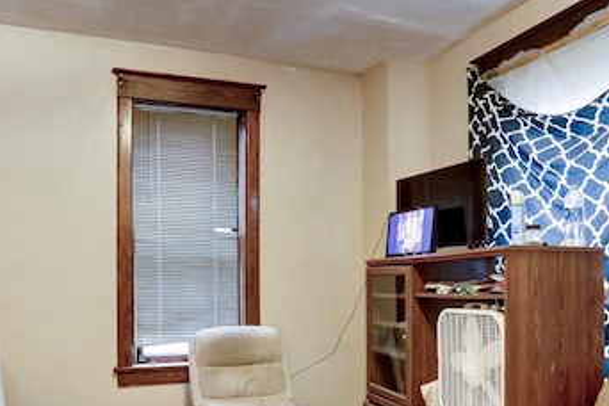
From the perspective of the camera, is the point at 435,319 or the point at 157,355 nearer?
the point at 435,319

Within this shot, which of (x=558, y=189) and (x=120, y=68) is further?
(x=120, y=68)

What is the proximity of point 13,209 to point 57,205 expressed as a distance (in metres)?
0.25

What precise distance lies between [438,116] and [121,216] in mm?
2239

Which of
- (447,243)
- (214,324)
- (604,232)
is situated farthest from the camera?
(214,324)

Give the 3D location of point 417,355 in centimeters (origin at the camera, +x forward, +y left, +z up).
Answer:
(284, -61, -83)

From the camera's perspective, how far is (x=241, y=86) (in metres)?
3.76

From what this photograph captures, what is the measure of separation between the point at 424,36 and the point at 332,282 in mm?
1762

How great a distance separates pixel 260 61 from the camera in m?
3.87

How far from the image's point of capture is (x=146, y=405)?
3290mm

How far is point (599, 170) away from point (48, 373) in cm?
319

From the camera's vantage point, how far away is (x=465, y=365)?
246cm

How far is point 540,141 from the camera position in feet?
9.50

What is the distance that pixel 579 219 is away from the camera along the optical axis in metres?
2.60

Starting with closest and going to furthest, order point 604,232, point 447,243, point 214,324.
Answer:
1. point 604,232
2. point 447,243
3. point 214,324

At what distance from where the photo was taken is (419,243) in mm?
3060

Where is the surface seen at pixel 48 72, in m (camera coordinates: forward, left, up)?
(3.32, 1.58, 0.79)

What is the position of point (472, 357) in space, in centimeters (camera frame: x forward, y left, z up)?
(242, -77, -72)

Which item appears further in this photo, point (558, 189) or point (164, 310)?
point (164, 310)

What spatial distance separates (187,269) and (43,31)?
1726 millimetres

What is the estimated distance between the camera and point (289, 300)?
377cm

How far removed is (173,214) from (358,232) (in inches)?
54.0

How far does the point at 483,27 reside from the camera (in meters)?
3.44
